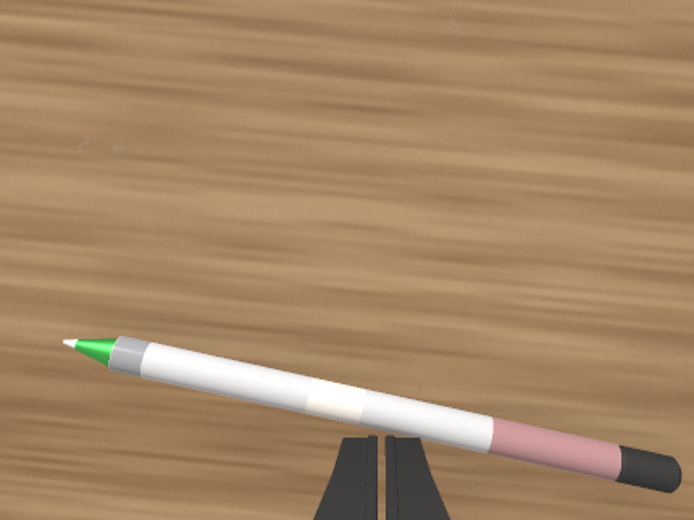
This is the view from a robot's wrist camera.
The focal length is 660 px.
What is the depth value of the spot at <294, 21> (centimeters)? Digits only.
12.0
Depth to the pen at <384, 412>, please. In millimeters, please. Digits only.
129
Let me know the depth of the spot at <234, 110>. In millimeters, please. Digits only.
125
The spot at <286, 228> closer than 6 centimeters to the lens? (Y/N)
N
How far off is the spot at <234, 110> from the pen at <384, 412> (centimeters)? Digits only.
6.4
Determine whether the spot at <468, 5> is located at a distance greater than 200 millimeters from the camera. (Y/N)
N
